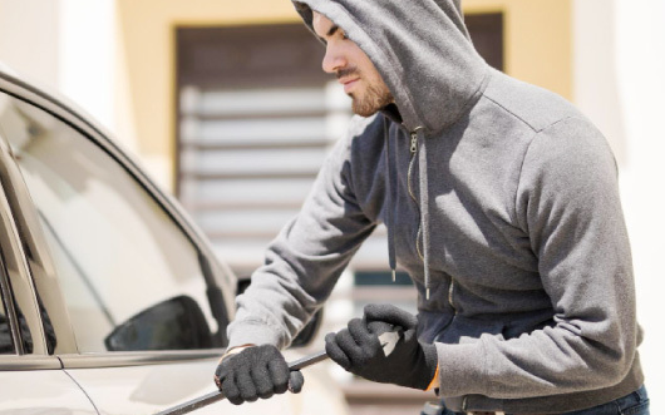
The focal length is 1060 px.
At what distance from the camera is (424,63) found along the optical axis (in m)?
2.05

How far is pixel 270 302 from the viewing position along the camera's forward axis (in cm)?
222

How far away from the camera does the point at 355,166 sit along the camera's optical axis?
2.29 meters

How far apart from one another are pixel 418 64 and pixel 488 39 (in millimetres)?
5120

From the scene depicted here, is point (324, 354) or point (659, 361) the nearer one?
point (324, 354)

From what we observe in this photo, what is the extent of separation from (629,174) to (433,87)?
4546 mm

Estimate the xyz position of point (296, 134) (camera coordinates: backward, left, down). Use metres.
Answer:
(-7.25, 0.25, -0.50)

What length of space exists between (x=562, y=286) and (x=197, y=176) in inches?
219

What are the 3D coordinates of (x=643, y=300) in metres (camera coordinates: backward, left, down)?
(-6.24, -1.80, 0.54)

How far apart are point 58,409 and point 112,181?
124 cm

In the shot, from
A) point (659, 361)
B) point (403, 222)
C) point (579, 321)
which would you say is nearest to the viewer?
point (579, 321)

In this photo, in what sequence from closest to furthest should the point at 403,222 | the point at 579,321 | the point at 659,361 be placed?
the point at 579,321, the point at 403,222, the point at 659,361

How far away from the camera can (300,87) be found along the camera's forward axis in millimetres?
7235

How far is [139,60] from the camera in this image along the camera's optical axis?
23.1 feet

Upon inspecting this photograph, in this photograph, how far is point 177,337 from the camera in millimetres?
2514

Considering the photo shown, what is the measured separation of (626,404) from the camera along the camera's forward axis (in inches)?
78.2

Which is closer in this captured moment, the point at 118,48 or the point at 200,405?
the point at 200,405

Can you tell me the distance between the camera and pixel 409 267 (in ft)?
7.28

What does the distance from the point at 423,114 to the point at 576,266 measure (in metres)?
0.44

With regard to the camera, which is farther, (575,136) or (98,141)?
(98,141)

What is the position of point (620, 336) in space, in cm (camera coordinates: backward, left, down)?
(-181, -49, 22)

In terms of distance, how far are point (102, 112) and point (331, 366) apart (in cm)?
237

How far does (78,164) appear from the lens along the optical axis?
4.27 meters
